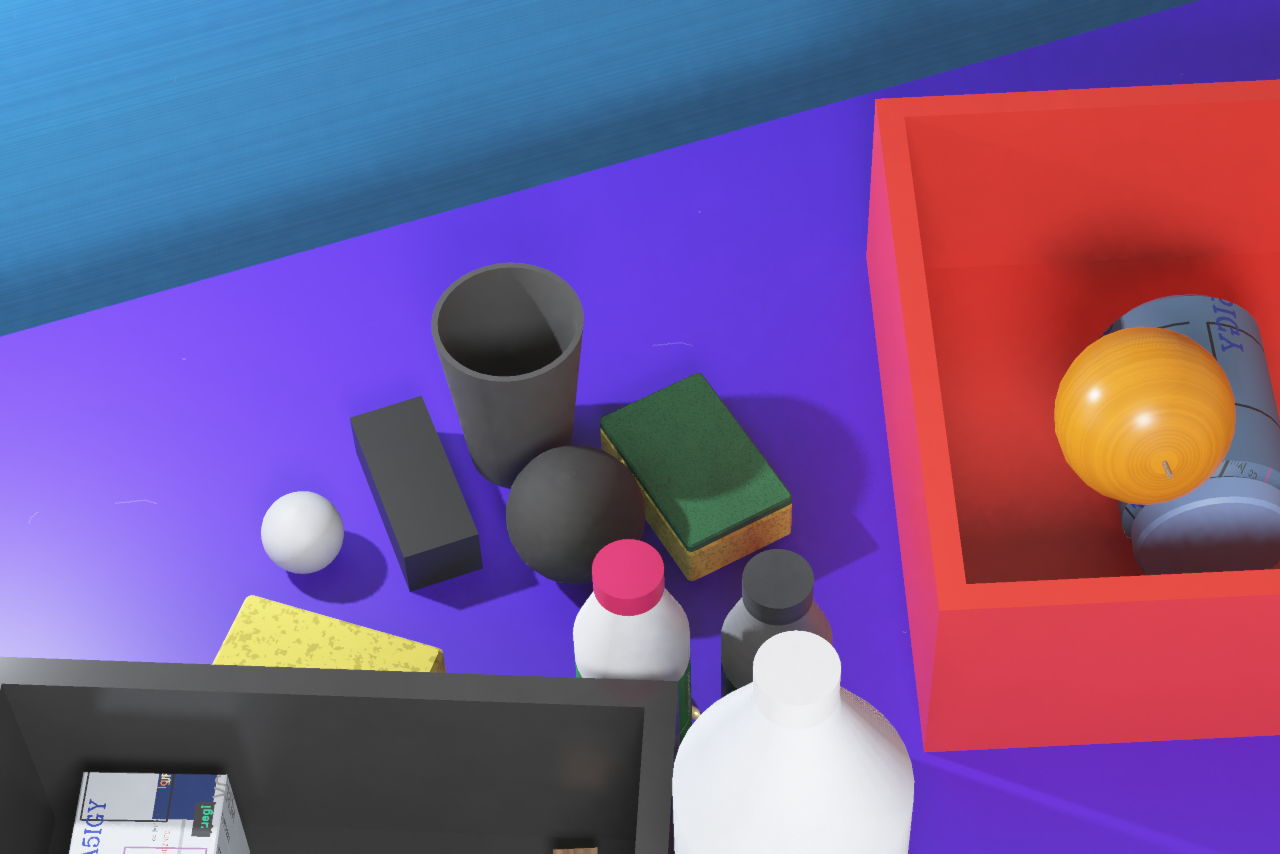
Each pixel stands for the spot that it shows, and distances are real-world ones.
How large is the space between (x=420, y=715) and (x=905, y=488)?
272 mm

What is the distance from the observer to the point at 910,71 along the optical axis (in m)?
1.742

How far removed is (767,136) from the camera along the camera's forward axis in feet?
4.964

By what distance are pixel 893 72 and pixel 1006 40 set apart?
0.077m

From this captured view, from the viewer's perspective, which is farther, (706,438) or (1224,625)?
(706,438)

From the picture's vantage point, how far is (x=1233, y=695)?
1.250m

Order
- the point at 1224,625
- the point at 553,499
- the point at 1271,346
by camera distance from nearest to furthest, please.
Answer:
1. the point at 1224,625
2. the point at 553,499
3. the point at 1271,346

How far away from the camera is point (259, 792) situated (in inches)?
48.75

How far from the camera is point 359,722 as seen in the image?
118.3 centimetres

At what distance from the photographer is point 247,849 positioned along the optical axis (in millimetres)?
1248

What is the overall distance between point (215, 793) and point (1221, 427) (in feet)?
1.534

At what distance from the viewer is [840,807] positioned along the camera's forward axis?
3.186 ft

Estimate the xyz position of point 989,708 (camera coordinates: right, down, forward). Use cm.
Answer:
(15.8, 12.7, 125.1)

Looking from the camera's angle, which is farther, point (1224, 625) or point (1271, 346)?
point (1271, 346)

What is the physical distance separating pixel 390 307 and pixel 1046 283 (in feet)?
1.123

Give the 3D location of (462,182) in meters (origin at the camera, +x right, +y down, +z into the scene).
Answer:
(-0.108, -0.148, 1.680)

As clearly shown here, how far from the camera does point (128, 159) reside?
1.569 meters

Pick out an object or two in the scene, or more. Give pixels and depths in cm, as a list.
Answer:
- ball [302, 532]: 132.0 cm
- cup [504, 342]: 136.6 cm
